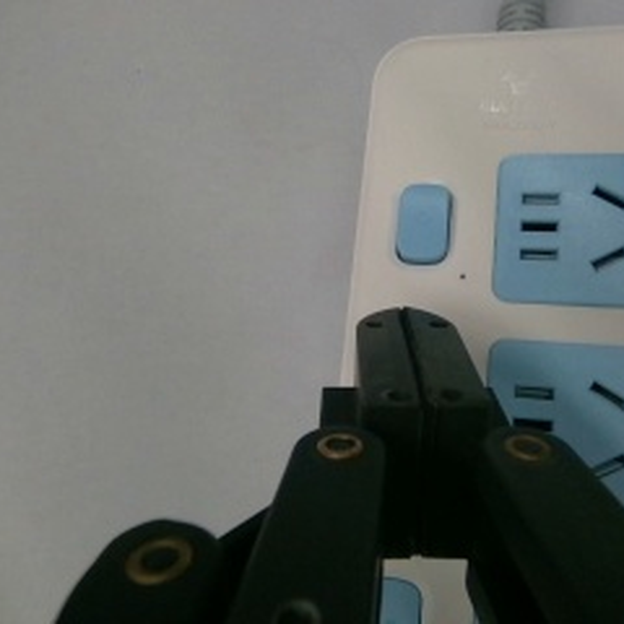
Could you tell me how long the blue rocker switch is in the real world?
Somewhere around 1.8 cm.
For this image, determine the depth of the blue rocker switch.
Roughly 12.6 cm from the viewpoint.
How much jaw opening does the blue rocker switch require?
My estimate is 1.1 cm.
